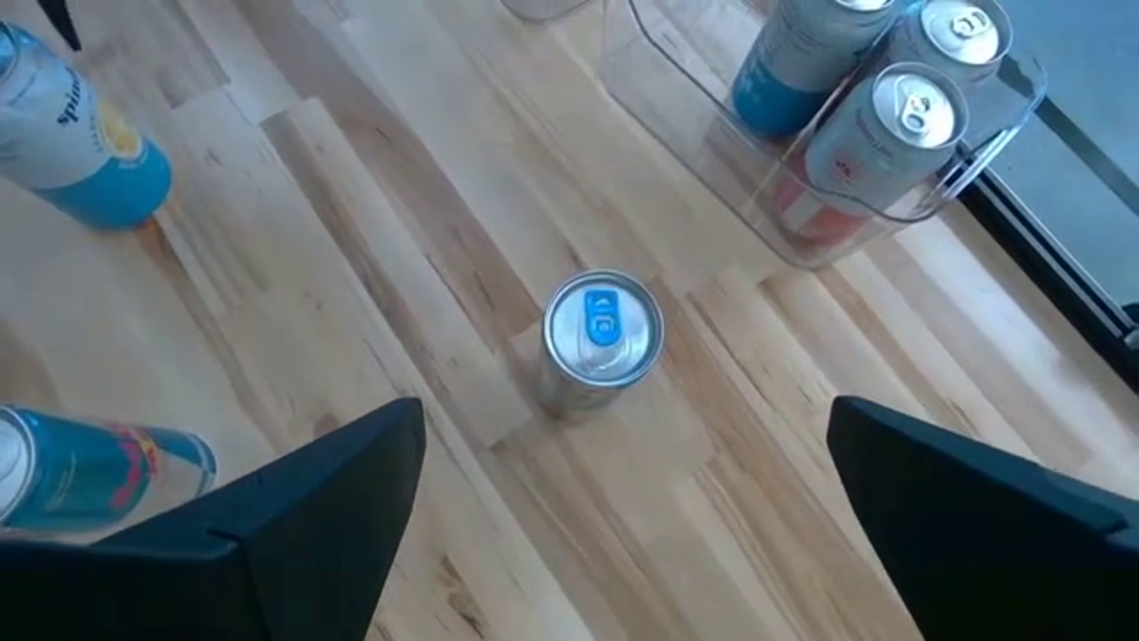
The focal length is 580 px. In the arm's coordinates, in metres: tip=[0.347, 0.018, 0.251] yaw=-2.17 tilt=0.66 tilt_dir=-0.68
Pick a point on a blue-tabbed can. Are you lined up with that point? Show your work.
Blue-tabbed can: pixel (602, 339)
Spot straight below the gripper: (572, 473)
Gap right in the picture ≈ 0.007 m
Gap up in the picture ≈ 0.051 m
Picture right, in the arm's axes = (cos(yaw), sin(yaw)) = (cos(-2.17), sin(-2.17)) = (-0.564, -0.826)
Picture up, in the arm's axes = (-sin(yaw), cos(yaw)) = (0.826, -0.564)
Move = gap right × picture right + gap up × picture up = 0.007 × (-0.564, -0.826) + 0.051 × (0.826, -0.564) = (0.038, -0.035) m
Target = tip + move = (0.347, 0.018) + (0.038, -0.035) = (0.385, -0.017) m
Length of the move = √(0.038² + (-0.035)²) = 0.052 m
Lined up (within 0.02 m)? 0.052 ≥ 0.02, so no
